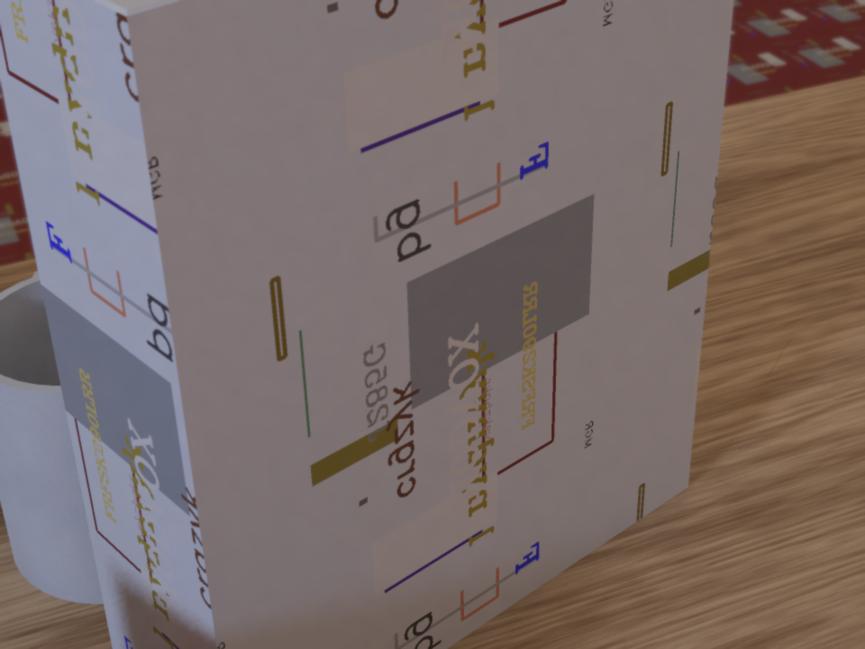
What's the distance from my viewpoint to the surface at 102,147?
About 28.9 centimeters from the camera.
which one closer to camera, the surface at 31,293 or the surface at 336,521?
The surface at 336,521, it seems.
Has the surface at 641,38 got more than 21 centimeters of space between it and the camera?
yes
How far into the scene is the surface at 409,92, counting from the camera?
The camera is 31.5 centimeters from the surface at 409,92.
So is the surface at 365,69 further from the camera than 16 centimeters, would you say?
yes
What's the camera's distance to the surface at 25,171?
32.3 centimeters.
